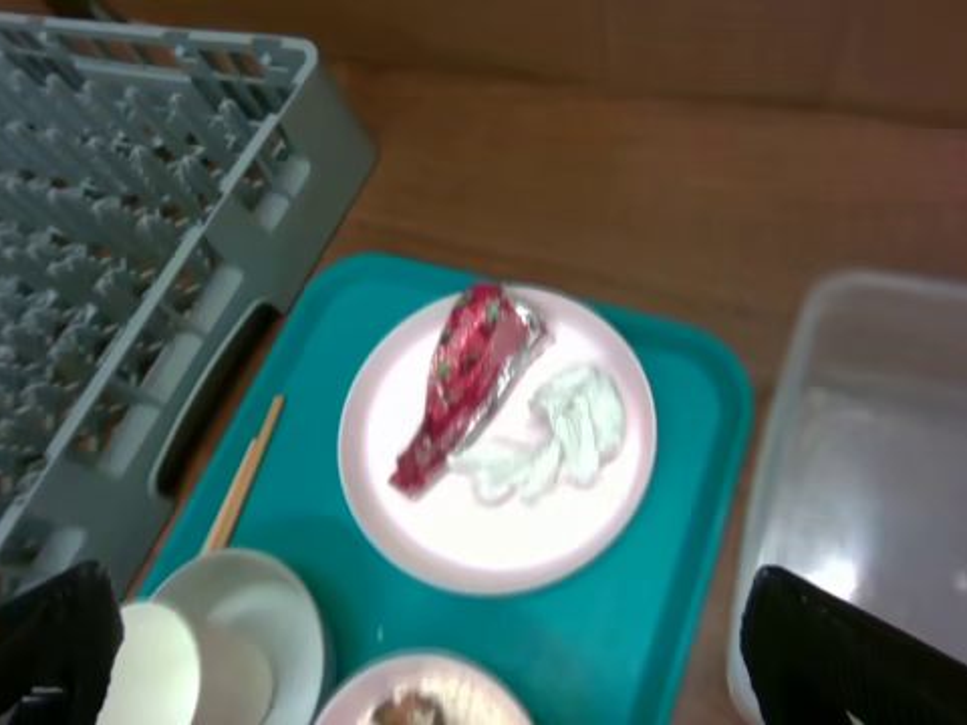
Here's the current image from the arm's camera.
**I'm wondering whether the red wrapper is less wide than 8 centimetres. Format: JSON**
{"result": true}

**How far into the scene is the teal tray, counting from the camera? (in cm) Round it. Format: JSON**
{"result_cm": 33}

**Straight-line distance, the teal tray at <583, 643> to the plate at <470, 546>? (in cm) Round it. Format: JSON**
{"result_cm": 8}

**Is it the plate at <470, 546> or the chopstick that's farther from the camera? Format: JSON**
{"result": "chopstick"}

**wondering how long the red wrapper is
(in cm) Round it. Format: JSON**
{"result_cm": 13}

